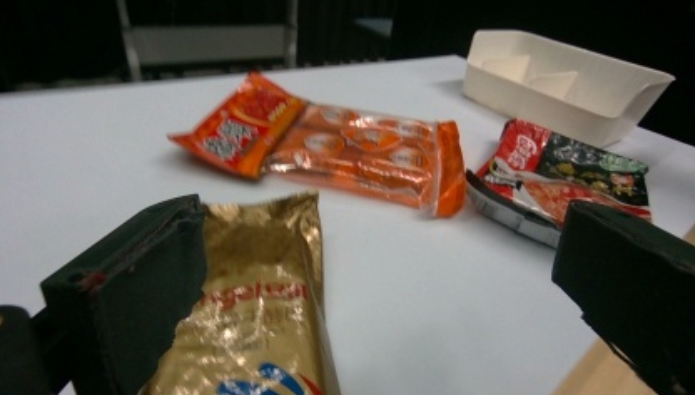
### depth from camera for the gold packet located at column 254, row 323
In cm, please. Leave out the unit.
18.6

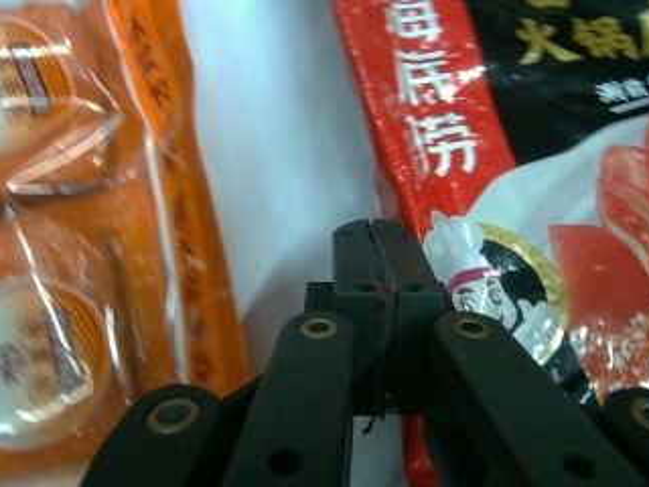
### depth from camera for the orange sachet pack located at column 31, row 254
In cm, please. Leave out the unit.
9.9

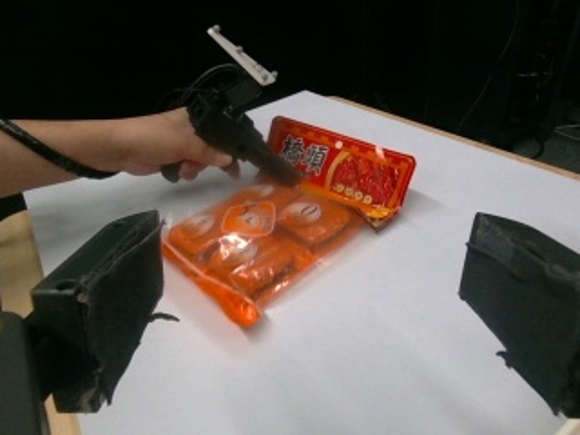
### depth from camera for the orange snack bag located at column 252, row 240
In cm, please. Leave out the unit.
36.3

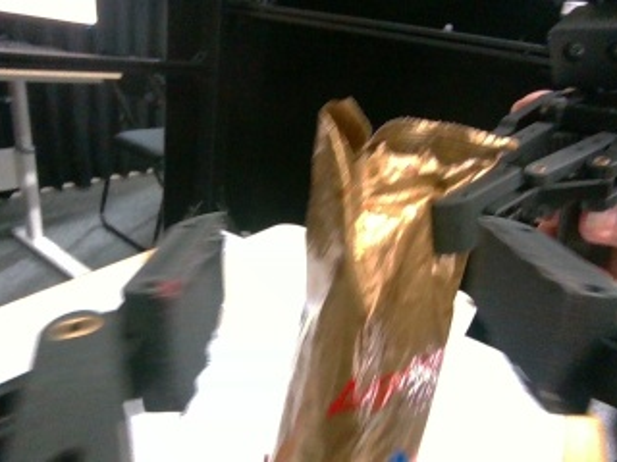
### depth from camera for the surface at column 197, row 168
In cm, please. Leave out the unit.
152.4

